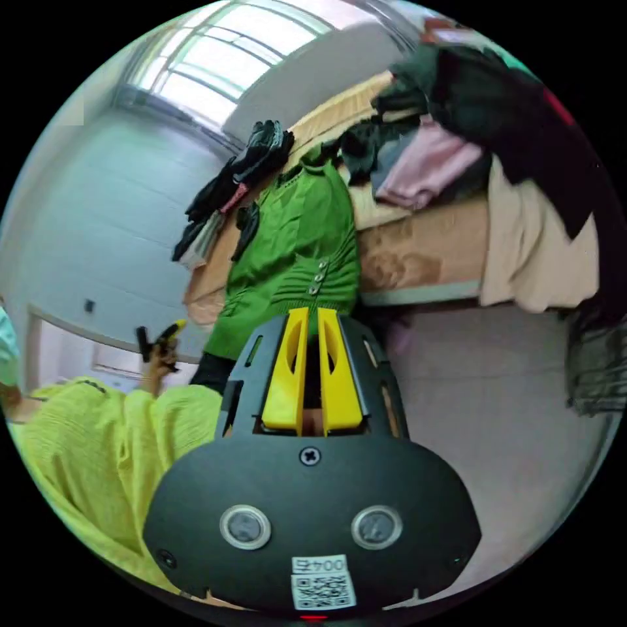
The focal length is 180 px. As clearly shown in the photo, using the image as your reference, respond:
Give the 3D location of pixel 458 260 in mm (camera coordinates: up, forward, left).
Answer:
(109, 273, -277)

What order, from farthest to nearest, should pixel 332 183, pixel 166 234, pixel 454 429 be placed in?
1. pixel 166 234
2. pixel 454 429
3. pixel 332 183

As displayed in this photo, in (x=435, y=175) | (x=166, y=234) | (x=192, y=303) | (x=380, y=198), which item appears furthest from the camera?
(x=166, y=234)

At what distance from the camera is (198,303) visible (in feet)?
3.47

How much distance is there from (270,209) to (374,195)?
0.54 m

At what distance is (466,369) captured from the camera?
2.067 feet

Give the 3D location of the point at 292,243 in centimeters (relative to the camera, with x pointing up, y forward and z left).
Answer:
(20.9, 49.1, 6.1)

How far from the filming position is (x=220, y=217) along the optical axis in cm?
123.4

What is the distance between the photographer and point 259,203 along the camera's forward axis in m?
0.82

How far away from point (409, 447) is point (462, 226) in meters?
0.38

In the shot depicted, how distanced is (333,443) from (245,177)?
4.651 feet

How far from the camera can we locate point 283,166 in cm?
85.0

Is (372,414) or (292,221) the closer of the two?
(372,414)

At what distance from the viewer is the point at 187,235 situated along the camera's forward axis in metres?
1.16

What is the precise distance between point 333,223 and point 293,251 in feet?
0.44

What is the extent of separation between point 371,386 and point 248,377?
53 millimetres

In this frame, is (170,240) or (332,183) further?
(170,240)

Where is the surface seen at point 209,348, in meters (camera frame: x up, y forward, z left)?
(-0.100, 0.526, 0.338)

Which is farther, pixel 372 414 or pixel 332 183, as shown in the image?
pixel 332 183

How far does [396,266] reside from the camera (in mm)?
352

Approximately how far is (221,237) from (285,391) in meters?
1.40

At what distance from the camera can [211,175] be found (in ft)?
6.65

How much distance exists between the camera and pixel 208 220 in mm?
1179
